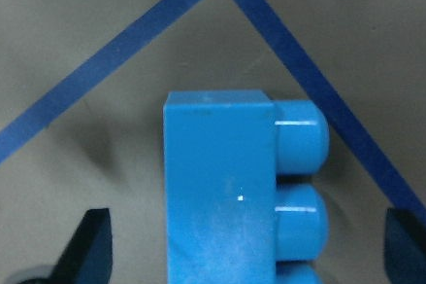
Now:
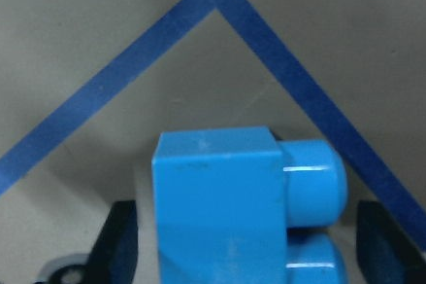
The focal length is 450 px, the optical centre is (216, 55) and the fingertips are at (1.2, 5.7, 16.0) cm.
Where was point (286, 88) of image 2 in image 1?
[280, 56]
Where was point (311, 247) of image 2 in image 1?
[296, 193]
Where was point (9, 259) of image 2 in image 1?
[30, 202]
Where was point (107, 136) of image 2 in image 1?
[122, 94]
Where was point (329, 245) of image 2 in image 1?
[313, 193]
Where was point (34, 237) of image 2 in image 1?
[53, 182]
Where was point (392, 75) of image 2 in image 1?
[372, 49]
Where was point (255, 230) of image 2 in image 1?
[249, 172]
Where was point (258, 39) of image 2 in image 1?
[257, 12]
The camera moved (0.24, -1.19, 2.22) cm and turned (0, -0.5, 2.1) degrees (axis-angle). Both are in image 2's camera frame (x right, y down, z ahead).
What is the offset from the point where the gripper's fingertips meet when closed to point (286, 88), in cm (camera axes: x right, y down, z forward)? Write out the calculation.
In image 1: (280, 56)
Lens distortion: small
With the camera's turn undone = (280, 56) rotated by (0, 0.5, -2.1) degrees = (284, 54)
Shift in y = 54 - 88 = -34 px
Pixels from centre = 54 - 55 = -1 px
Depth = (focal length · move down - pixels from centre · move ahead) / shift = (450 · (-1.19) - (-1) · 2.22) / (-34) = (-535.5 - (-2.22)) / (-34) = -533.28 / (-34) = 15.7 cm
Right of the camera = (x - centre x) · depth / focal length = (286 - 216) · 15.7 / 450 = 2.4 cm
Down from the camera = (y - centre y) · depth / focal length = (88 - 55) · 15.7 / 450 = 1.2 cm
From the fingertips = (right, down, depth) - fingertips = (2.4, 1.2, 15.7) - (1.2, 5.7, 16.0) = (1.2, -4.5, -0.3) cm
Between the fingers? no
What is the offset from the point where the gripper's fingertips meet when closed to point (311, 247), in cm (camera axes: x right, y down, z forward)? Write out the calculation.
In image 1: (296, 193)
Lens distortion: small
With the camera's turn undone = (296, 193) rotated by (0, 0.5, -2.1) degrees = (305, 190)
Shift in y = 190 - 247 = -57 px
Pixels from centre = 190 - 55 = 135 px
Depth = (focal length · move down - pixels from centre · move ahead) / shift = (450 · (-1.19) - 135 · 2.22) / (-57) = (-535.5 - 299.7) / (-57) = -835.2 / (-57) = 14.7 cm
Right of the camera = (x - centre x) · depth / focal length = (311 - 216) · 14.7 / 450 = 3.1 cm
Down from the camera = (y - centre y) · depth / focal length = (247 - 55) · 14.7 / 450 = 6.3 cm
From the fingertips = (right, down, depth) - fingertips = (3.1, 6.3, 14.7) - (1.2, 5.7, 16.0) = (1.9, 0.6, -1.3) cm
Between the fingers? yes
